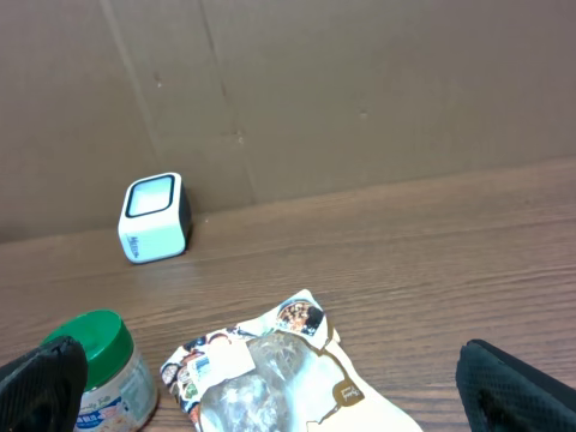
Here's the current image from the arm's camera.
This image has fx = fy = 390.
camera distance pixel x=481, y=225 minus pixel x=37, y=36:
-11.4 cm
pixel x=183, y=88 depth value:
57.9 cm
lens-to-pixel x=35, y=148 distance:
66.4 cm
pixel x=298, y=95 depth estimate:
56.2 cm
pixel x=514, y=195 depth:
49.8 cm
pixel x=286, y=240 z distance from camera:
52.3 cm
